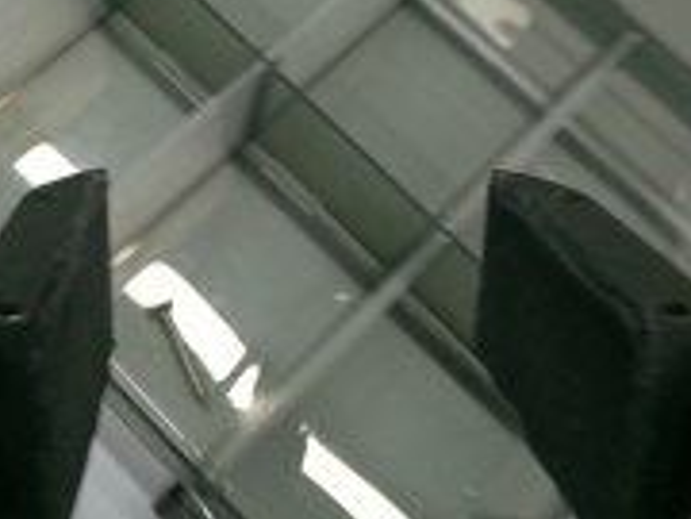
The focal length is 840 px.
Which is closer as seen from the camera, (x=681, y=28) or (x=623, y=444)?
(x=623, y=444)

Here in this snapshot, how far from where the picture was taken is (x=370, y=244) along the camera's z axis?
192 mm

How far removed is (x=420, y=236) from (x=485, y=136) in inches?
2.17

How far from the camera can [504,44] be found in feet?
0.72

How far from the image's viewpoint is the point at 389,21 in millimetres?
214

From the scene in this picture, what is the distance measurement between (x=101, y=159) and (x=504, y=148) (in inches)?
3.89

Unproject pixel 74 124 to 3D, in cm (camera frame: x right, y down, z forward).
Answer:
(-6.5, -3.2, 19.1)

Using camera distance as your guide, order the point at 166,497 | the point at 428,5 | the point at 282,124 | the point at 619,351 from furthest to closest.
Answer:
1. the point at 428,5
2. the point at 282,124
3. the point at 166,497
4. the point at 619,351

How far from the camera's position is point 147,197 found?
167mm

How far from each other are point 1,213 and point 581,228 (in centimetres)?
13.9

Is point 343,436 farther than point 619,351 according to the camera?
Yes

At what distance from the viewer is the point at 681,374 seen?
0.07 metres

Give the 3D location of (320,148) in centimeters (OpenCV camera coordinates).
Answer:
(-0.6, -2.3, 17.2)

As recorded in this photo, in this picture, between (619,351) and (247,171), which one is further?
(247,171)

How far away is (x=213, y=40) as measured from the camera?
172 mm

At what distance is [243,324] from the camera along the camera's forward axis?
0.19 meters

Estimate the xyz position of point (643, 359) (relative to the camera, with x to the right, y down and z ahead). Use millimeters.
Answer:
(24, 8, 73)

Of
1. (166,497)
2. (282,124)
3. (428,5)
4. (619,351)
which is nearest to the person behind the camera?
(619,351)

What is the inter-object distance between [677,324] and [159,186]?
0.12m

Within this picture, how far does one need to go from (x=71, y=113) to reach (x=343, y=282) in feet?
0.25

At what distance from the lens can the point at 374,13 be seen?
0.663 ft

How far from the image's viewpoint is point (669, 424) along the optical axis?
0.07 meters
